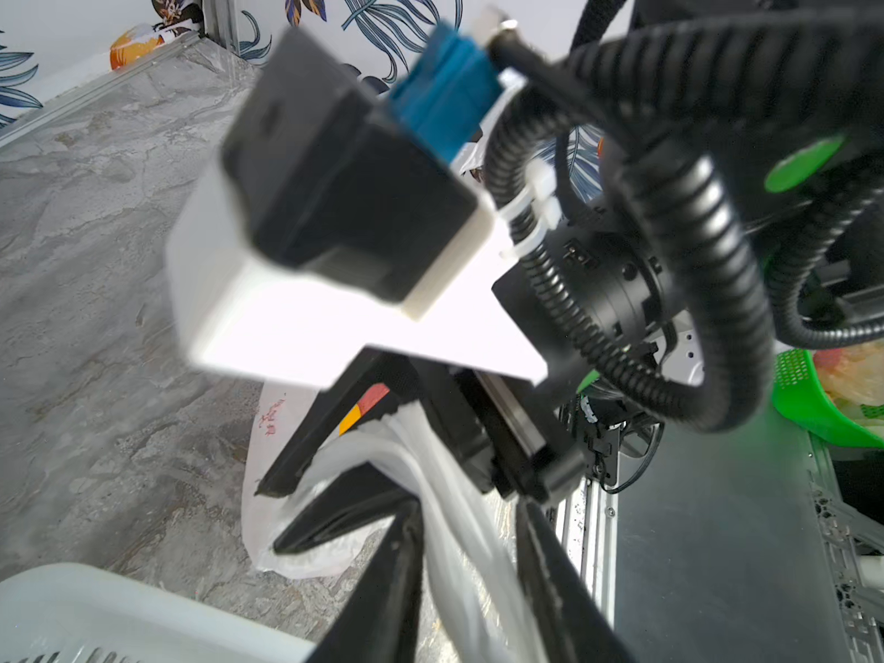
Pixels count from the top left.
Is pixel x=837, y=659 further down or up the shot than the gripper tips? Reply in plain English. Pixel x=837, y=659 is further down in the shot.
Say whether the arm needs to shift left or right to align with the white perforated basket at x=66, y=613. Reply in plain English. Relative to the end effector, the white perforated basket at x=66, y=613 falls on the left.
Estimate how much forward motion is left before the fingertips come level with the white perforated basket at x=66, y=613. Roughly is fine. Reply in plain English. Ignoring sideways offset, the white perforated basket at x=66, y=613 is ahead of the fingertips along the gripper's axis by 0.06 meters.
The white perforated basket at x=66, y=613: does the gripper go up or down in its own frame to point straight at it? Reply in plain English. In the tool frame, the vertical direction toward the white perforated basket at x=66, y=613 is down.
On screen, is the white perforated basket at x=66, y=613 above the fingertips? No.
